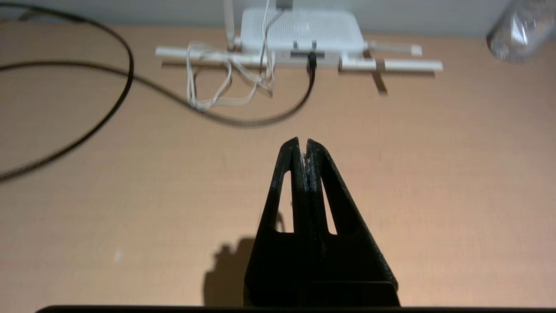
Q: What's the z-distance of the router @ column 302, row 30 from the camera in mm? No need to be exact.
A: 463
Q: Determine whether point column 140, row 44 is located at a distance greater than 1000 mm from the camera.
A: no
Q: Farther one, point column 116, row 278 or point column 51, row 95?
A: point column 51, row 95
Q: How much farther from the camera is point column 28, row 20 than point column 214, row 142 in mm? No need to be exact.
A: 143
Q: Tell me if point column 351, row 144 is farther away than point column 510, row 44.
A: no
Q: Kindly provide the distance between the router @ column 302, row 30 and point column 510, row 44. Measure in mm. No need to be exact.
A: 357
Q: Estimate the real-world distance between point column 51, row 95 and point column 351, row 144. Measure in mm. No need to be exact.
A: 444
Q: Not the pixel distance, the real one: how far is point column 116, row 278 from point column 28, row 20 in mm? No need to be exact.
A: 534
